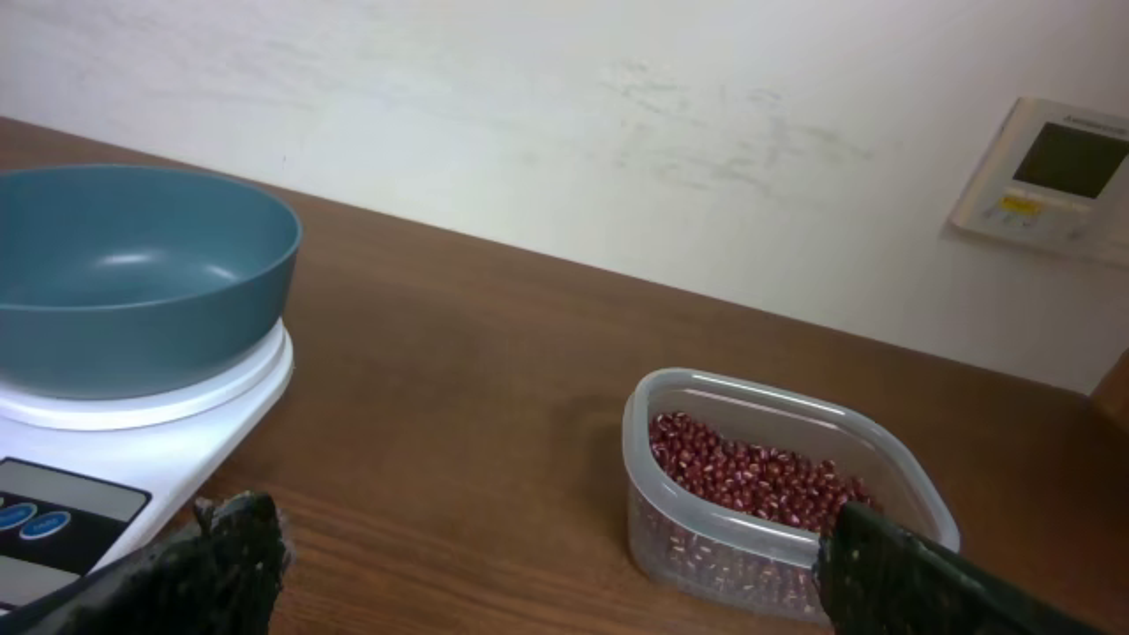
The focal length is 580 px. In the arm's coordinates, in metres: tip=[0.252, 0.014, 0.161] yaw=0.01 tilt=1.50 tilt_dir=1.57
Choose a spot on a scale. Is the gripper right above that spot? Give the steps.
Scale: at (108, 461)
Where the gripper would land: below the picture
Offset right in the picture ≈ -0.182 m
Offset up in the picture ≈ 0.128 m
Picture right, in the arm's axes = (cos(yaw), sin(yaw)) = (cos(0.01), sin(0.01)) = (1.000, 0.010)
Picture up, in the arm's axes = (-sin(yaw), cos(yaw)) = (-0.010, 1.000)
Move = offset right · picture right + offset up · picture up = -0.182 · (1.000, 0.010) + 0.128 · (-0.010, 1.000) = (-0.183, 0.126) m
New position = tip + move = (0.252, 0.014) + (-0.183, 0.126) = (0.069, 0.140) m
Distance to move = √((-0.183)² + 0.126²) = 0.222 m
Lined up (within 0.02 m)? 0.222 ≥ 0.02, so no
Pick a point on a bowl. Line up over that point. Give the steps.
Bowl: at (150, 249)
Where the gripper would land: below the picture
Offset right in the picture ≈ -0.239 m
Offset up in the picture ≈ 0.259 m
Picture right, in the arm's axes = (cos(yaw), sin(yaw)) = (cos(0.01), sin(0.01)) = (1.000, 0.010)
Picture up, in the arm's axes = (-sin(yaw), cos(yaw)) = (-0.010, 1.000)
Move = offset right · picture right + offset up · picture up = -0.239 · (1.000, 0.010) + 0.259 · (-0.010, 1.000) = (-0.242, 0.257) m
New position = tip + move = (0.252, 0.014) + (-0.242, 0.257) = (0.010, 0.271) m
Distance to move = √((-0.242)² + 0.257²) = 0.353 m
Lined up before moving (within 0.02 m)? 0.353 ≥ 0.02, so no
